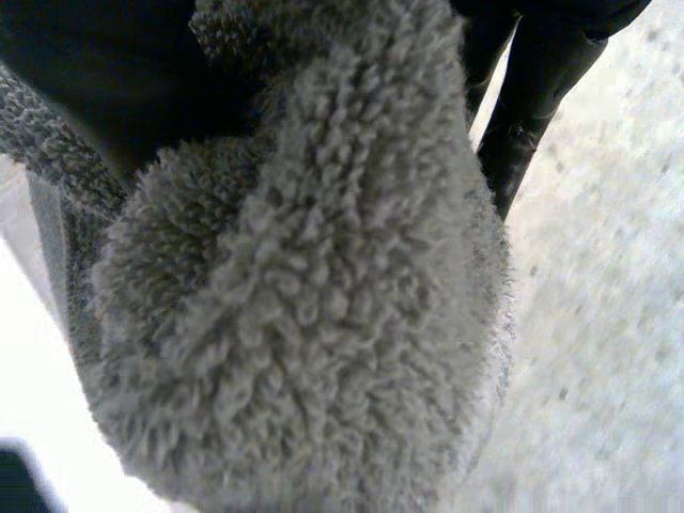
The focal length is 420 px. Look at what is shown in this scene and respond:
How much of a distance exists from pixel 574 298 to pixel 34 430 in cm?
54.0

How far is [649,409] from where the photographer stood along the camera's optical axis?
0.418 m

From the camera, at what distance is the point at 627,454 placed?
0.408 metres

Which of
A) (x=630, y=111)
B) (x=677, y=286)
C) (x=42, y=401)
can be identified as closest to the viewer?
(x=42, y=401)

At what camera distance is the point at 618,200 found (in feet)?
1.623

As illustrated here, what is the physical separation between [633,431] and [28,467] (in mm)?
540

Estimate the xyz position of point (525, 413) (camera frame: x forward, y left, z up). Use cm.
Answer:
(42.9, -19.2, -16.4)

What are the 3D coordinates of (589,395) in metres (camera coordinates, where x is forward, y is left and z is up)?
(0.428, -0.258, -0.147)

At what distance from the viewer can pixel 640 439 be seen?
1.347ft

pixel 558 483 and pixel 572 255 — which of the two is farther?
pixel 572 255

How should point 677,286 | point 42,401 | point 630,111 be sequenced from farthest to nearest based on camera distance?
point 630,111 → point 677,286 → point 42,401

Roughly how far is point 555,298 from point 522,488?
0.651ft

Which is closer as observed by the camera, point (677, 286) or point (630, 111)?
point (677, 286)

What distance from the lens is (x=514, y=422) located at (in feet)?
1.401

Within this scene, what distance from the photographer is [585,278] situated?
46.9 centimetres

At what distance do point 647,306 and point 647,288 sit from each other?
0.021 meters

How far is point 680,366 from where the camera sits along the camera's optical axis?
0.429m

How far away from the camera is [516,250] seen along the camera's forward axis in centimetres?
48.7

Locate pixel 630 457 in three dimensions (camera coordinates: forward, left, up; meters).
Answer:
(0.406, -0.284, -0.200)

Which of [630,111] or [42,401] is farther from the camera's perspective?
[630,111]

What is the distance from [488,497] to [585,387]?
149mm

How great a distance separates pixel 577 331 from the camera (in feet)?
1.478

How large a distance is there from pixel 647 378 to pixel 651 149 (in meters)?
0.279
